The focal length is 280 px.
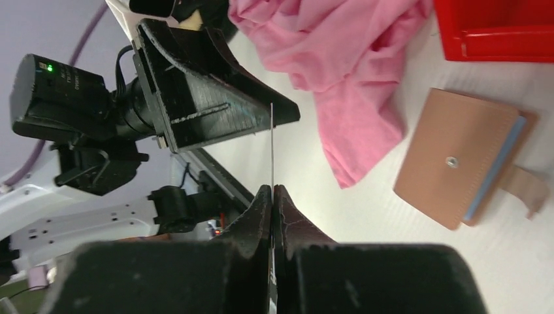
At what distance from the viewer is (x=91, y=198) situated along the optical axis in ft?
1.085

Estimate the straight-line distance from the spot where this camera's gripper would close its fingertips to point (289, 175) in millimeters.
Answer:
290

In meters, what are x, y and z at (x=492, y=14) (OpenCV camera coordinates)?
(0.160, -0.106, 0.206)

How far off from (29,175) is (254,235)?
345 mm

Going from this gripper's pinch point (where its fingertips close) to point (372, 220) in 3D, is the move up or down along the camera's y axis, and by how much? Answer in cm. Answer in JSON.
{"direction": "down", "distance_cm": 5.7}

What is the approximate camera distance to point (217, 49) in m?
0.244

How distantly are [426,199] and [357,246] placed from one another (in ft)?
0.809

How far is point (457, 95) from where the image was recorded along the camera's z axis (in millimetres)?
224

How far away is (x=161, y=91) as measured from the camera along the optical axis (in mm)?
206

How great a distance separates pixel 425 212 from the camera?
0.247m

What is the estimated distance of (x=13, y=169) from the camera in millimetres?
610

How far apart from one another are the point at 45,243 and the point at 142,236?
5.34 inches

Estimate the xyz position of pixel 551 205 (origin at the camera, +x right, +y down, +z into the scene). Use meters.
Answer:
(0.204, 0.035, 0.207)

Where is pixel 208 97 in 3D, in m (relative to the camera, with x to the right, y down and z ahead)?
(-0.049, -0.044, 0.205)

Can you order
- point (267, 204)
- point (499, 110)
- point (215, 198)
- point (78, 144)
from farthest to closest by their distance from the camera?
point (215, 198)
point (78, 144)
point (499, 110)
point (267, 204)

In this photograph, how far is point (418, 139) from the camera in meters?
0.254

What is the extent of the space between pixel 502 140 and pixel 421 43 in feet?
0.394

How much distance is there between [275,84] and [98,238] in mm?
375

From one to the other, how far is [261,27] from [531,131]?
34.1 cm

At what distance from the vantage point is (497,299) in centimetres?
24.0

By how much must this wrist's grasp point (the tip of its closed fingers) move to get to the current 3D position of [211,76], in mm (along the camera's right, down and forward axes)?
(-44, -76, 53)

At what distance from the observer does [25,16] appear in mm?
531

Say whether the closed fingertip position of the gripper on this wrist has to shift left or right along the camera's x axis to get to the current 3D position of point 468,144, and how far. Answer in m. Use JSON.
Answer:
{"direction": "right", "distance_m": 0.150}

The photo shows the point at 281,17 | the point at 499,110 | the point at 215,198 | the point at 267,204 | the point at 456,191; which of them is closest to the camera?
the point at 267,204

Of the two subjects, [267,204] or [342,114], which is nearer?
[267,204]

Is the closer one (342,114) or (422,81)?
(422,81)

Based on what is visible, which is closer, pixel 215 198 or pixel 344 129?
pixel 344 129
